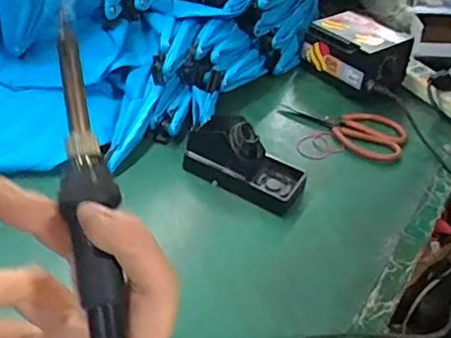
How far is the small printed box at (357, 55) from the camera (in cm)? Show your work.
Edges: (307, 30), (405, 74)
True size: about 17.5 cm
Size in the image = sqrt((405 - 307)^2 + (74 - 30)^2) = 107 px
Focal length: about 520 px
Distance = focal length * true size / size in the image = 520 * 17.5 / 107 = 85.0 cm
